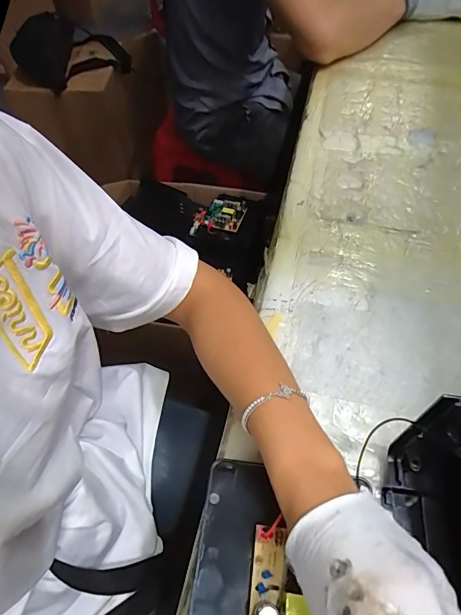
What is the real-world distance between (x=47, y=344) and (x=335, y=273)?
30.3 centimetres

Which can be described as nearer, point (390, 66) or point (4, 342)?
point (4, 342)

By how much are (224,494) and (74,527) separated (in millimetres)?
163

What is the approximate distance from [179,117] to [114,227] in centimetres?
84.8

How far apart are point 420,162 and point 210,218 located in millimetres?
541

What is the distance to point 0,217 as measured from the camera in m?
0.249

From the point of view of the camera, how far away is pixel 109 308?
0.362 metres

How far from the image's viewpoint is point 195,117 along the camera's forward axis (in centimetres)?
101.8

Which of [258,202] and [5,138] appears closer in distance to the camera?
[5,138]

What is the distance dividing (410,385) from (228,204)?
2.411 feet

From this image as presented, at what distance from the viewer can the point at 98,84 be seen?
104.4 cm

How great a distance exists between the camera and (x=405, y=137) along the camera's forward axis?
598 mm

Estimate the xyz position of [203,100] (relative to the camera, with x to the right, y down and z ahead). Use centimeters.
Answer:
(-6.4, -49.2, 96.4)

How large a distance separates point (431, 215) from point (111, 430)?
46.0 cm

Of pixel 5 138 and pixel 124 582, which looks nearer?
pixel 5 138

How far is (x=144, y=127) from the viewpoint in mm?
1176

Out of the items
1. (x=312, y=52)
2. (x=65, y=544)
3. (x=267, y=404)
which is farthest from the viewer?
(x=312, y=52)

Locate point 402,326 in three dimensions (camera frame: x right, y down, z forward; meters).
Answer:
(0.178, 0.019, 0.418)

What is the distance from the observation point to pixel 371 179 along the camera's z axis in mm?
545

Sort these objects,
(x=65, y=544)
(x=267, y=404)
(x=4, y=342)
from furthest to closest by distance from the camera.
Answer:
(x=65, y=544)
(x=267, y=404)
(x=4, y=342)

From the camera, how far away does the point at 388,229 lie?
0.491 meters

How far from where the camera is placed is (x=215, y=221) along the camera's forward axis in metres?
0.996

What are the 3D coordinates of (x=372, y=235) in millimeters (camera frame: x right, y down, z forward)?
(171, -86, 486)
